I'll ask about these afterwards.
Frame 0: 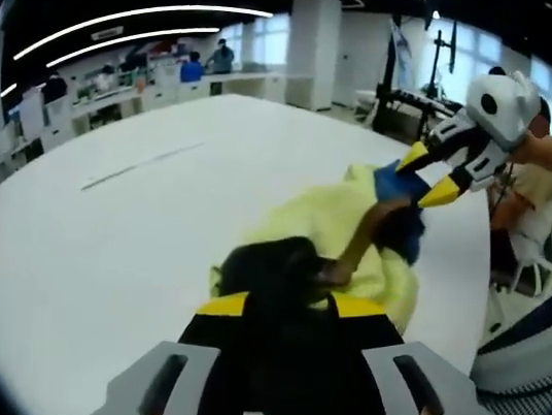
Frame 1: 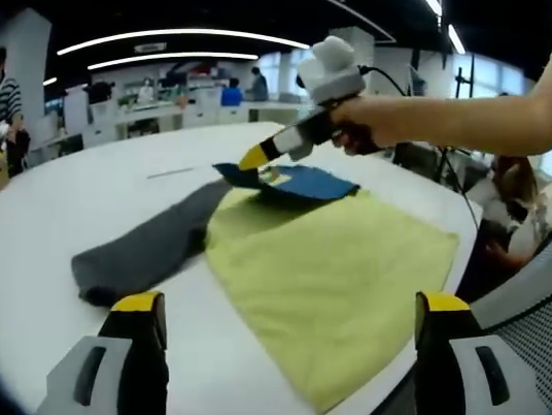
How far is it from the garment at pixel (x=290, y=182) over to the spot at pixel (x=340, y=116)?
Just about 24.3cm.

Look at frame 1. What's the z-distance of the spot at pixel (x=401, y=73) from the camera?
Maybe 332.1cm.

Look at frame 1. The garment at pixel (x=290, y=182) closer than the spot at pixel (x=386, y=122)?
No

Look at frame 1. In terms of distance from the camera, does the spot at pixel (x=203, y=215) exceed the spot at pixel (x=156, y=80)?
No

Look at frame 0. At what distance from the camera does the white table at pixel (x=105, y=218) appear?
Roughly 24.4cm.

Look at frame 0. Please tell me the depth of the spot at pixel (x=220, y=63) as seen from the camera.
Roughly 335.1cm from the viewpoint.

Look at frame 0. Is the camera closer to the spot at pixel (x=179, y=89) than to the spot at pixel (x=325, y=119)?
No

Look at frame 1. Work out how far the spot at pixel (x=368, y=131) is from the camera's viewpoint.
The spot at pixel (x=368, y=131) sits about 22.4cm away.

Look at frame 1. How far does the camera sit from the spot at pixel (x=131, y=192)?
39.8cm, roughly.

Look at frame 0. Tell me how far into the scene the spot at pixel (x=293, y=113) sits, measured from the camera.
About 70.0cm.

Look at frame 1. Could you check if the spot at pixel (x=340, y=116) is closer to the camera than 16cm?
No

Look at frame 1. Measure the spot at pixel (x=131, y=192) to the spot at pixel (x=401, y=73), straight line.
490.4cm or so.

